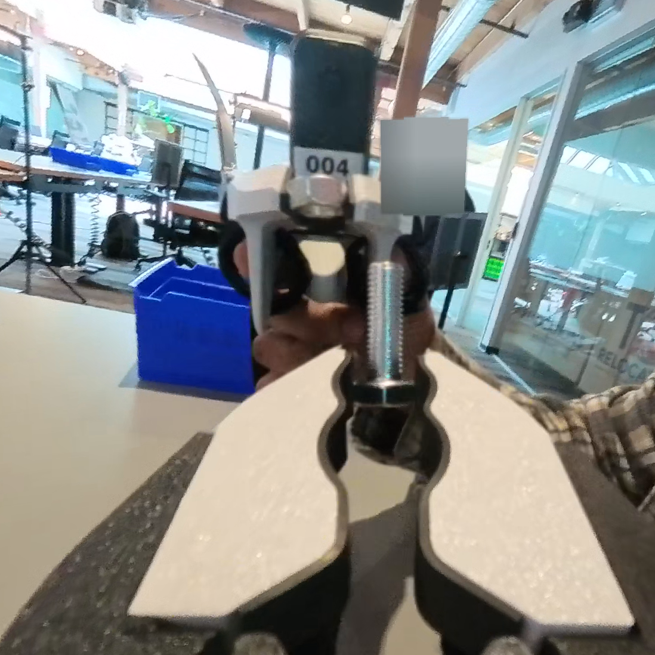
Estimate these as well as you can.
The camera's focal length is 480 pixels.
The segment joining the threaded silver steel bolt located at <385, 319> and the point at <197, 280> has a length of 24.4 inches.
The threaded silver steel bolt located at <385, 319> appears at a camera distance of 5.0 inches.
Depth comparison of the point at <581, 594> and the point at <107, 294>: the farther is the point at <107, 294>.
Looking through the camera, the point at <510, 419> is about 3.7 inches away.
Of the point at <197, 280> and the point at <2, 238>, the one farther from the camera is the point at <2, 238>.
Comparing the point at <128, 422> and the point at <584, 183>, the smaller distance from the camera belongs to the point at <128, 422>.
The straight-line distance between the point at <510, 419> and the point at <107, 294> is 154.1 inches.
